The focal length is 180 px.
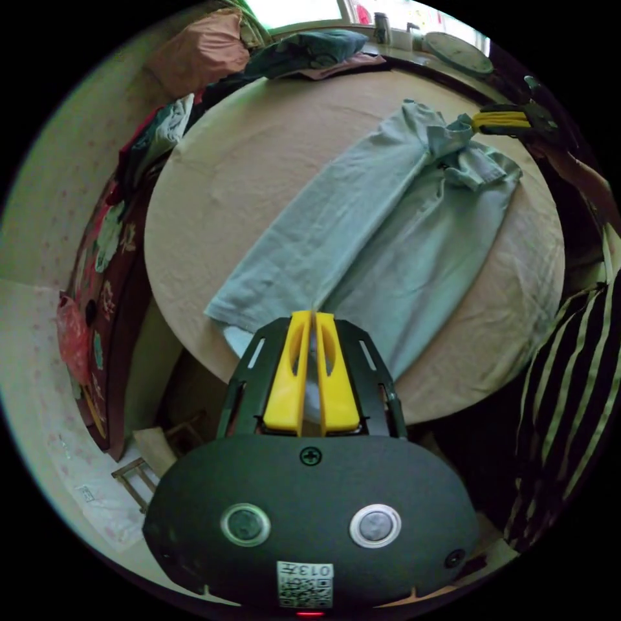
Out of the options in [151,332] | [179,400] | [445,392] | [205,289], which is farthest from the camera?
[179,400]

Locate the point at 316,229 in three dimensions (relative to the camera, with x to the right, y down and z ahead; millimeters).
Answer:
(6, -116, 231)

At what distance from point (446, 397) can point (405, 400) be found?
0.06 metres

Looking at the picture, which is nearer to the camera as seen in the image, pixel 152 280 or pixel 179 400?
pixel 152 280

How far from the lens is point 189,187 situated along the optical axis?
295 mm

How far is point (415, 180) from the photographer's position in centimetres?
20.2

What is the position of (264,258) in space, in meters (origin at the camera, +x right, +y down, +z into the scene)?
(-0.068, -0.080, 0.243)

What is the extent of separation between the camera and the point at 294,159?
0.25 m

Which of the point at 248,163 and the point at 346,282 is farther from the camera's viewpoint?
the point at 248,163

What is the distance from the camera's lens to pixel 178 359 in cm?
105.4

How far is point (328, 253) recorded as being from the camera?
226 millimetres

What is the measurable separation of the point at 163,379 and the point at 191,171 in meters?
1.33

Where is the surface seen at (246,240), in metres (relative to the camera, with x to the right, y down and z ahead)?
(-0.101, -0.113, 0.253)

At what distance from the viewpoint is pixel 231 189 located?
26.7 cm

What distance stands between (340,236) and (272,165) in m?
0.20

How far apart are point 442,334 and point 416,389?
0.08 metres

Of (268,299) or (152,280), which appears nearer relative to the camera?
(268,299)

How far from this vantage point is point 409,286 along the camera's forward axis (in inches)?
7.94

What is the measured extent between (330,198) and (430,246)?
0.15 m

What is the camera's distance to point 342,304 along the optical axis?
0.712ft

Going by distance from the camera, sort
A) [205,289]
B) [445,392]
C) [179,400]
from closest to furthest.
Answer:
1. [445,392]
2. [205,289]
3. [179,400]

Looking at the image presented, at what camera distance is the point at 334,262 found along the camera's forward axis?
0.22m

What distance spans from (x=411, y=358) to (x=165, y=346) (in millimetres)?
1202
